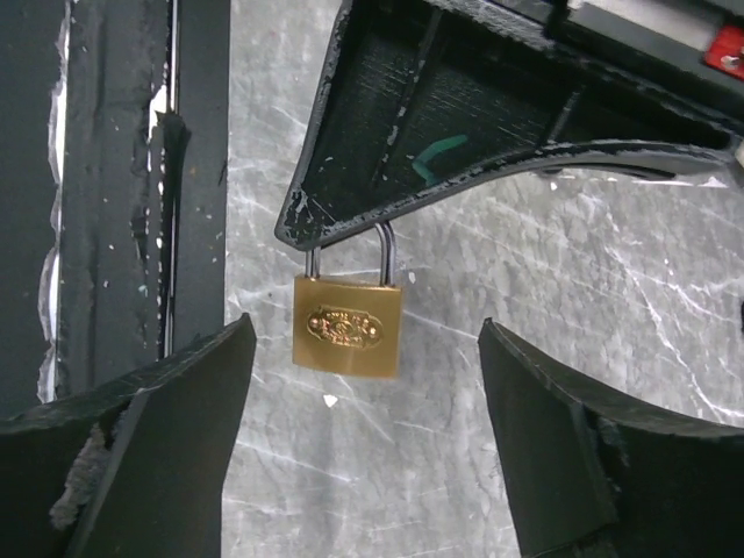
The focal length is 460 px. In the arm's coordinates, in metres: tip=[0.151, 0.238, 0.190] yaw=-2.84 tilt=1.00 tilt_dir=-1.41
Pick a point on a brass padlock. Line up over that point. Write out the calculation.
Brass padlock: at (347, 322)
Spot straight below the gripper: (364, 333)
Offset right in the picture ≈ -0.005 m
Offset up in the picture ≈ 0.003 m
Picture right, in the arm's axes = (cos(yaw), sin(yaw)) = (cos(-2.84), sin(-2.84)) = (-0.955, -0.297)
Picture up, in the arm's axes = (-sin(yaw), cos(yaw)) = (0.297, -0.955)
Move = offset right * picture right + offset up * picture up = -0.005 * (-0.955, -0.297) + 0.003 * (0.297, -0.955) = (0.006, -0.001) m
Target = tip + move = (0.151, 0.238) + (0.006, -0.001) = (0.157, 0.237) m
Length of the move = sqrt(0.006^2 + (-0.001)^2) = 0.006 m
Lined up before moving (within 0.02 m)? 0.006 < 0.02, so yes
